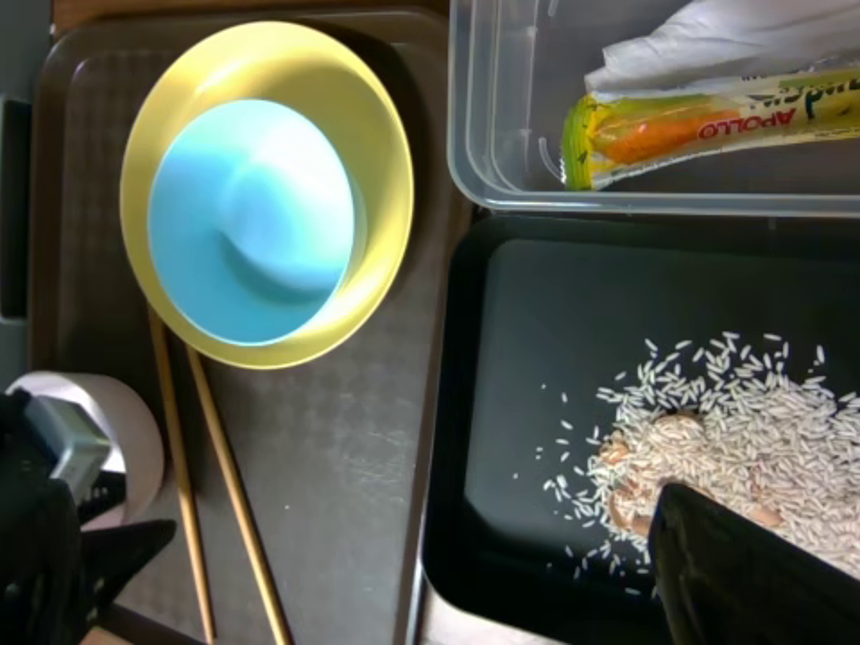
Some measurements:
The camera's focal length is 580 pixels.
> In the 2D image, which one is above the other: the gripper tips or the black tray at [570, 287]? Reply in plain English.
The black tray at [570, 287] appears above the gripper tips in the 2D image.
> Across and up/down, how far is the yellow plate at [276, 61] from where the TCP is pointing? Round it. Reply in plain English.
Needs 5 cm to the left and 7 cm up to point at the yellow plate.
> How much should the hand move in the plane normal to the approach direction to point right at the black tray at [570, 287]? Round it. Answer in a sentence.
The gripper should go 10 cm to the right and 3 cm down.
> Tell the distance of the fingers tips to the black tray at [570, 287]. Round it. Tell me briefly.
About 21 cm straight-line.
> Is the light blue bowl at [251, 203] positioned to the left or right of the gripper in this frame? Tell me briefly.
Should be left.
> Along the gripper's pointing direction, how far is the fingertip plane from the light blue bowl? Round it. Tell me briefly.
Roughly 26 cm ahead of the tips.
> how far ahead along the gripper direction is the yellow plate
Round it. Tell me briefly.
About 27 cm along the axis.
